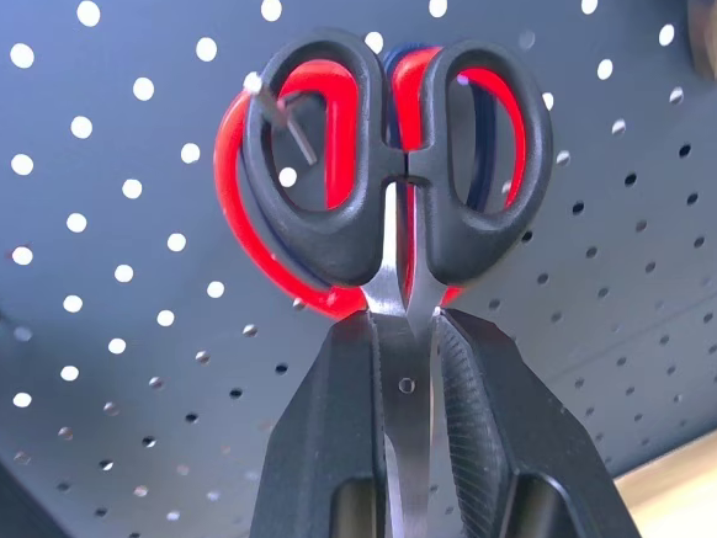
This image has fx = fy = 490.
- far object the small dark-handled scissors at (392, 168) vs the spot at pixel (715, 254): the spot at pixel (715, 254)
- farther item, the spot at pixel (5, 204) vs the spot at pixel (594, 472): the spot at pixel (5, 204)
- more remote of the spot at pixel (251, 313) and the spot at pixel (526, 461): the spot at pixel (251, 313)
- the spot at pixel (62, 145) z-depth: 15 cm
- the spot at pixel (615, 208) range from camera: 20 cm
